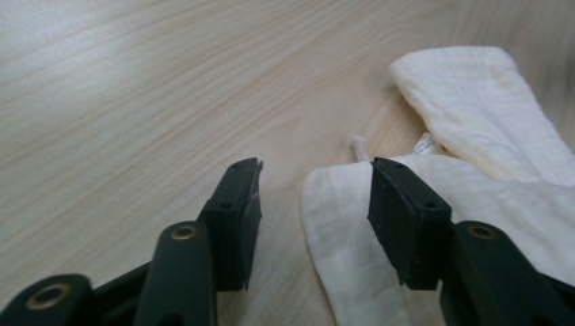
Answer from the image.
> The crumpled cream-white cotton cloth at <501, 169> vs the small white tag at <357, 146>, which is nearer the lens?
The crumpled cream-white cotton cloth sits closer.
> Do you think the spot at pixel <459, 42> or the pale wood-grain table at <136, 87> is closer to the camera?
That would be the pale wood-grain table at <136, 87>.
> Let me know the depth of the spot at pixel <544, 94>. In inches, please. Round it.
Maybe 8 inches.
